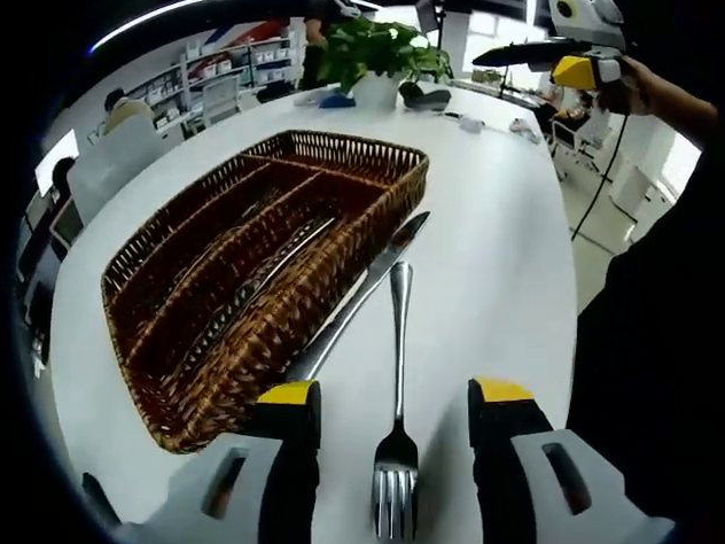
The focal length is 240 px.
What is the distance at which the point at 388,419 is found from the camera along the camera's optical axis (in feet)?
0.421

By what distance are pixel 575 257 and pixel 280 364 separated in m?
1.732

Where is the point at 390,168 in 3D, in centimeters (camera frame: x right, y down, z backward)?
(3.4, -13.4, -29.0)

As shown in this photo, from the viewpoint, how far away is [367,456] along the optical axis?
0.372 ft

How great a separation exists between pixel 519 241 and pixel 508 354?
0.462ft

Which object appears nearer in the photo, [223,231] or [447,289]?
[447,289]

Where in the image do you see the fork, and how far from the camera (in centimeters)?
(396, 458), 11.0 centimeters

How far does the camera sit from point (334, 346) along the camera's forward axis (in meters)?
0.163

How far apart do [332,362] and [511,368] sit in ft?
0.426

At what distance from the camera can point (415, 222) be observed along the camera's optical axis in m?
0.244

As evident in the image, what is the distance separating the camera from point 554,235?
23.6 centimetres

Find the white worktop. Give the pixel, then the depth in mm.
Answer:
(500, 227), 242 mm

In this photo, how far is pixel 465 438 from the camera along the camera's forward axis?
11.5 centimetres

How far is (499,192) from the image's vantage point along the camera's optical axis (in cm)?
29.4

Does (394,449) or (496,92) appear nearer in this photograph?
(394,449)

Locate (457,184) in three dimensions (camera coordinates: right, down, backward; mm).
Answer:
(129, -123, -302)

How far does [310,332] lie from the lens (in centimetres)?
16.4

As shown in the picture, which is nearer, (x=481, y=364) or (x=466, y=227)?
(x=481, y=364)

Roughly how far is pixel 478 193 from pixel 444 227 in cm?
10.6
